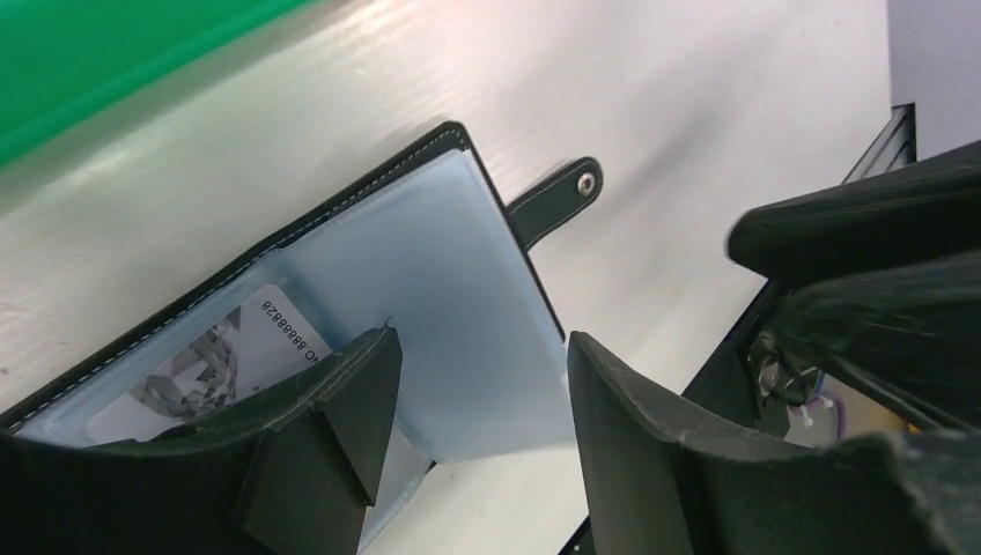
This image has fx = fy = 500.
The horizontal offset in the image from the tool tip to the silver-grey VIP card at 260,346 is 6.4 centimetres left.
